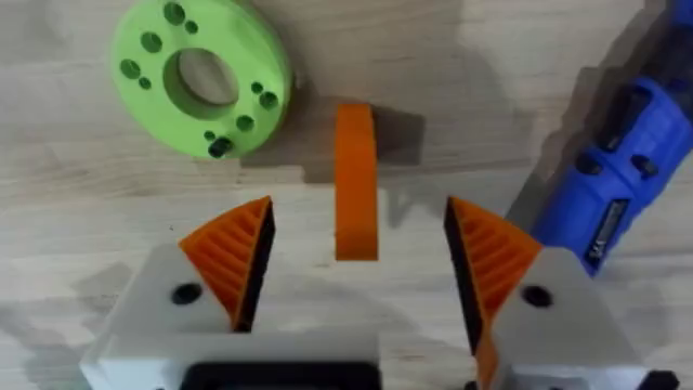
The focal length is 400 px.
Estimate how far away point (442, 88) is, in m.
0.224
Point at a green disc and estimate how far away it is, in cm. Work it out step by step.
Location: (210, 130)
Edge pixels: (114, 79), (290, 79)
Size in the image = 290 - 114 = 176 px
Physical size: about 8.9 cm
Depth = focal length * physical size / size in the image = 400 * 8.9 / 176 = 20.2 cm
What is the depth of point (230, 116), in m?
0.211
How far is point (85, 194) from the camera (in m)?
0.264
